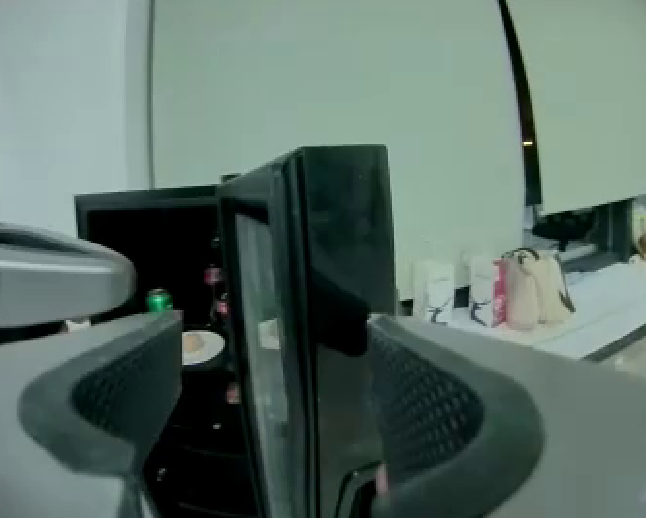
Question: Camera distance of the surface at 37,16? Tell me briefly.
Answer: Depth: 64.9 cm.

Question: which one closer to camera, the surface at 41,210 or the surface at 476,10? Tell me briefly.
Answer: The surface at 41,210 is closest.

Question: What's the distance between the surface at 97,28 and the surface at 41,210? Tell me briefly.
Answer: roughly 83.0 cm

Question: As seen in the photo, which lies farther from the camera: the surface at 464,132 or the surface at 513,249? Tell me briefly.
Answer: The surface at 513,249, I'd say.

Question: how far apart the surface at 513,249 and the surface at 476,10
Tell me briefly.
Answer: approx 119.9 cm

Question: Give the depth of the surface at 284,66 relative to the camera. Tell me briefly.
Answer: Around 103.5 cm.

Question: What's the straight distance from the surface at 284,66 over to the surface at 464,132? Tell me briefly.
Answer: Close to 86.8 cm.

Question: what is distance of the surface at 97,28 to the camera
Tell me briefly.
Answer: I'd say 72.5 cm.

